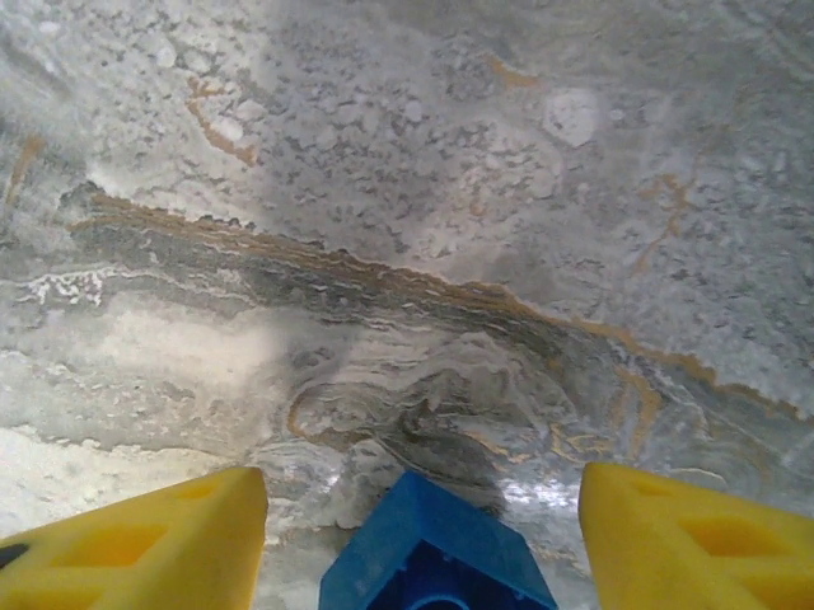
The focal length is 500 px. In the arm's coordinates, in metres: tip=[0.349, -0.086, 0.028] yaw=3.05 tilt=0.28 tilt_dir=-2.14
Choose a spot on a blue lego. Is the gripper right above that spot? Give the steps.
Blue lego: at (427, 552)
Going straight down, the gripper lands at: (420, 493)
Error right in the picture ≈ 0.001 m
Error up in the picture ≈ -0.006 m
Picture right, in the arm's axes = (cos(yaw), sin(yaw)) = (cos(3.05), sin(3.05)) = (-0.996, 0.091)
Picture up, in the arm's axes = (-sin(yaw), cos(yaw)) = (-0.091, -0.996)
Move = error right × picture right + error up × picture up = 0.001 × (-0.996, 0.091) + (-0.006) × (-0.091, -0.996) = (0.000, 0.006) m
Target = tip + move = (0.349, -0.086) + (0.000, 0.006) = (0.349, -0.080) m
Length of the move = √(0.000² + 0.006²) = 0.006 m
Lined up (within 0.02 m)? 0.006 < 0.02, so yes
